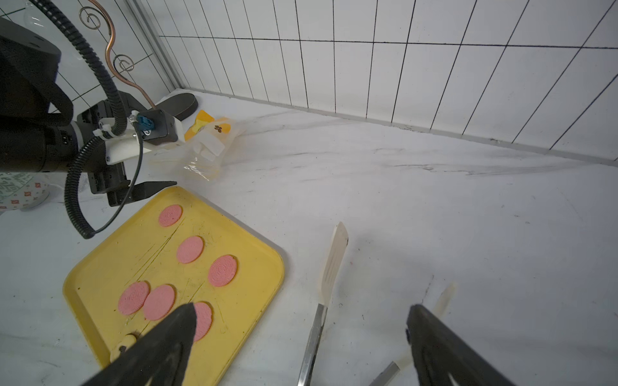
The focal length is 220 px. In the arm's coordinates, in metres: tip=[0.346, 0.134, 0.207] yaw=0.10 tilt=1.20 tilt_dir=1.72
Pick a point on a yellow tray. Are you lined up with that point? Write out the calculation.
Yellow tray: pixel (136, 255)
Going straight down, the gripper lands at: (322, 366)
Gap right in the picture ≈ -0.298 m
Gap up in the picture ≈ 0.139 m
Picture right, in the arm's axes = (cos(yaw), sin(yaw)) = (cos(0.10), sin(0.10)) = (0.995, 0.100)
Picture up, in the arm's axes = (-sin(yaw), cos(yaw)) = (-0.100, 0.995)
Move = gap right × picture right + gap up × picture up = -0.298 × (0.995, 0.100) + 0.139 × (-0.100, 0.995) = (-0.310, 0.109) m
Goal = tip + move = (0.346, 0.134) + (-0.310, 0.109) = (0.036, 0.243) m
Length of the move = √((-0.310)² + 0.109²) = 0.329 m
Lined up (within 0.02 m)? 0.329 ≥ 0.02, so no
